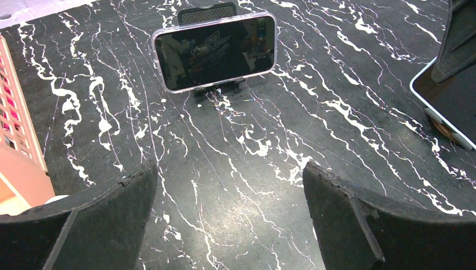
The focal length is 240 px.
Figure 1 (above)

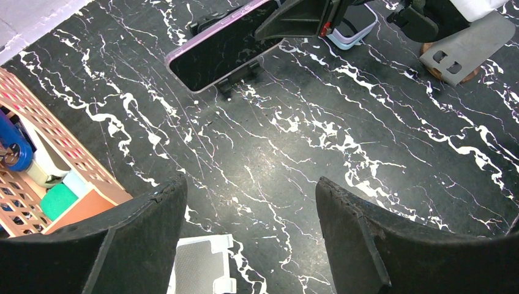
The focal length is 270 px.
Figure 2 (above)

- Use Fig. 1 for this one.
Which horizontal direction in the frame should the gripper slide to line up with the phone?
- Left
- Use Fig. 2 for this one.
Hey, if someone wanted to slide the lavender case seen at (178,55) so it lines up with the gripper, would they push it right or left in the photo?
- Right
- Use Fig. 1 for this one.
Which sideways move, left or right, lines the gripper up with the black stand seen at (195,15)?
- Left
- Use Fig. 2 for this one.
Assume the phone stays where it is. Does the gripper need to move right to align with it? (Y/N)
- N
